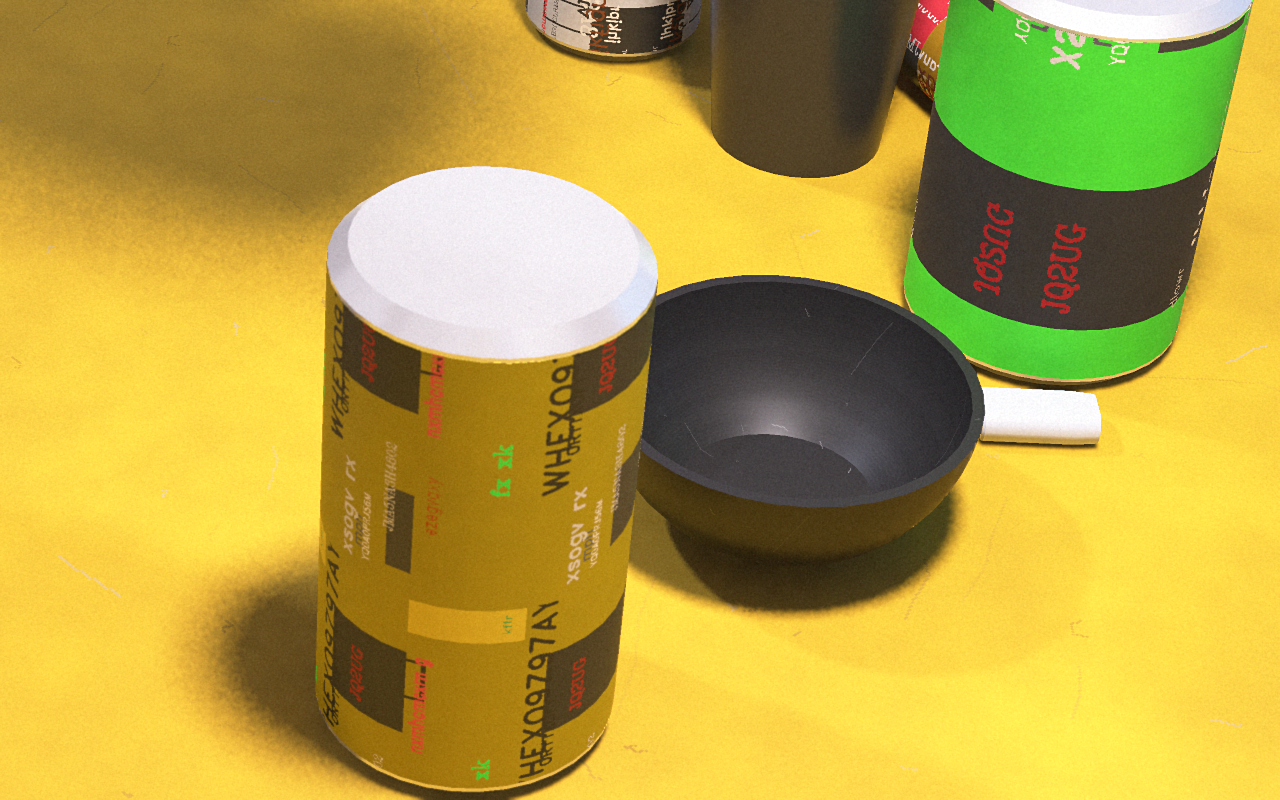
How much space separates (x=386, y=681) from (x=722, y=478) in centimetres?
13.6

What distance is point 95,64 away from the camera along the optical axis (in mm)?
879

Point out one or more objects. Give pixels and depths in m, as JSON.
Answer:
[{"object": "plug", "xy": [1040, 416], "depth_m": 0.763}]

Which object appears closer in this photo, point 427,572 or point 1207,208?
point 427,572

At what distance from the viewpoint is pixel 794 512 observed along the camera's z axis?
0.681 meters

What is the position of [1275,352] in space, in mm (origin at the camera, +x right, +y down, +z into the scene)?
(170, -13, 810)

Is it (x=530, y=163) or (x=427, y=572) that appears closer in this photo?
(x=427, y=572)

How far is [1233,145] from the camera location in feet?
2.938

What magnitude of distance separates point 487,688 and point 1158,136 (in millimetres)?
232

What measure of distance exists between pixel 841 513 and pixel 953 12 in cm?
14.7

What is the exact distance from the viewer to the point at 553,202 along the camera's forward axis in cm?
61.5

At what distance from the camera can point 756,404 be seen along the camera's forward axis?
0.757m

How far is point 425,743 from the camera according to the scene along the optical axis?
2.091 ft

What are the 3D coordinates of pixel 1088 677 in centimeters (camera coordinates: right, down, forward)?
(10.3, 6.4, 69.7)

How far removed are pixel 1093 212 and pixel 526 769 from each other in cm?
21.5

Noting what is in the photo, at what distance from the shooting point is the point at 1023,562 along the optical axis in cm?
72.9

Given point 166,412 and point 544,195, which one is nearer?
point 544,195

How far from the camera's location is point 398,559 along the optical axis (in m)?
0.611
